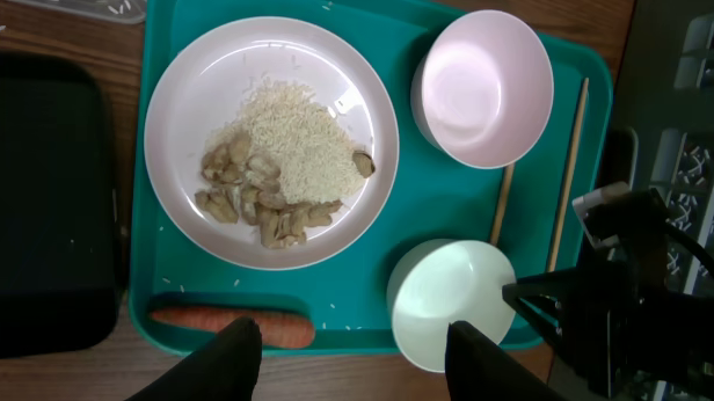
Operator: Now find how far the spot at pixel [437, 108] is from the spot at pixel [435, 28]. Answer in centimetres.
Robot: Estimated: 6.6 cm.
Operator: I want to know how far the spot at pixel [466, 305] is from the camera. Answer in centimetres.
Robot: Depth: 35.4 cm.
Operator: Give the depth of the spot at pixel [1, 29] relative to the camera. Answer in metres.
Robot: Close to 0.238 m.
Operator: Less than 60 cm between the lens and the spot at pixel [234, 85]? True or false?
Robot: true
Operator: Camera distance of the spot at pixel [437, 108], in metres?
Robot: 0.327 m, roughly.
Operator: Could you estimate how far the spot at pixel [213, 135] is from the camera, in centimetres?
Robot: That's 27.7 cm.
